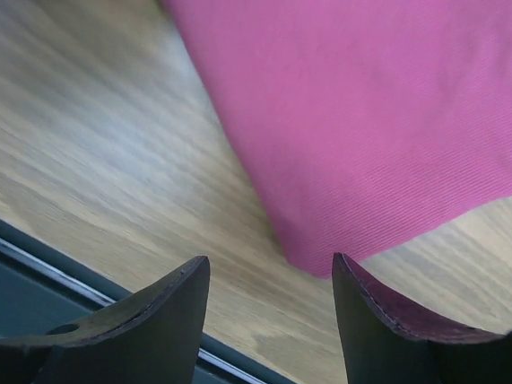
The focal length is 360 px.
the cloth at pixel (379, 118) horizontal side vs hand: Right.
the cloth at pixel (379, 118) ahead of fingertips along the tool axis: 7.5 centimeters.
